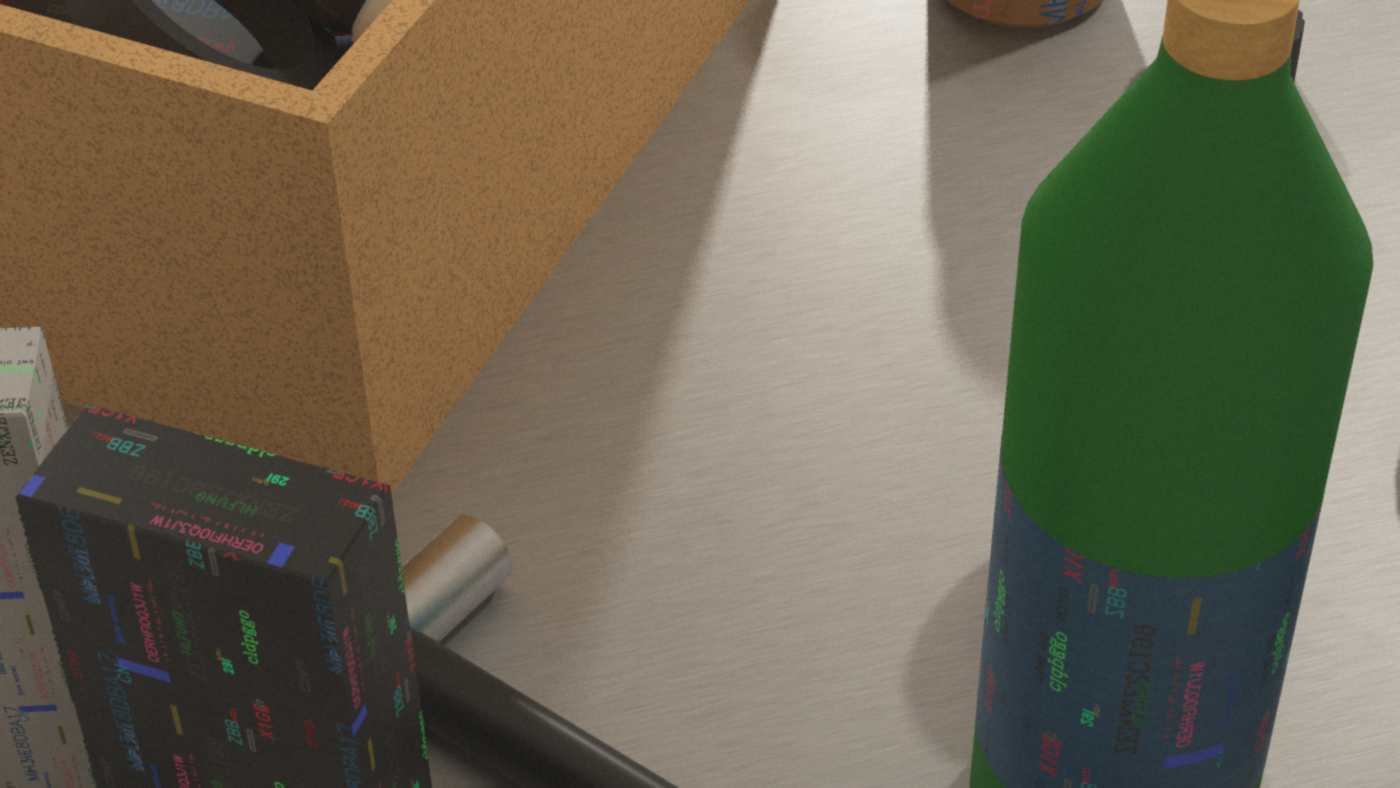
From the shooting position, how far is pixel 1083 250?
2.111ft

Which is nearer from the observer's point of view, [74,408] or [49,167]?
[49,167]

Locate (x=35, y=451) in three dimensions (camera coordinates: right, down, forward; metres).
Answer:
(-0.184, 0.016, 0.730)

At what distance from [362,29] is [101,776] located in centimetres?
28.3

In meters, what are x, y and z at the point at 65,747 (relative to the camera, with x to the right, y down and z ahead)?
(-0.197, 0.110, 0.820)

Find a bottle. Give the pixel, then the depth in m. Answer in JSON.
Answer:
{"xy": [1168, 421], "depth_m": 0.650}

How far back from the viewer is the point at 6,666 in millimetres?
792

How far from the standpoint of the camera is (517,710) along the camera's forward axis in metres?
0.826

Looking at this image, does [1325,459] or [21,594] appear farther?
[21,594]

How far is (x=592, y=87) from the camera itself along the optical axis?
0.997 m

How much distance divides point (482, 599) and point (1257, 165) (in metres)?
0.352

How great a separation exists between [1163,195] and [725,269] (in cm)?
39.7

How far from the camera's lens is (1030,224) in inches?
26.21

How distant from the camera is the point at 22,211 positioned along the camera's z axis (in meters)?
0.899

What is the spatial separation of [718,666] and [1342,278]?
0.974ft

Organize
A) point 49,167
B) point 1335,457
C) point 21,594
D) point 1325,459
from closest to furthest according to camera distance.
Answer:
1. point 1325,459
2. point 21,594
3. point 49,167
4. point 1335,457

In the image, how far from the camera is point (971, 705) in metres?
0.857

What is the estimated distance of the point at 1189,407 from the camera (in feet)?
2.119
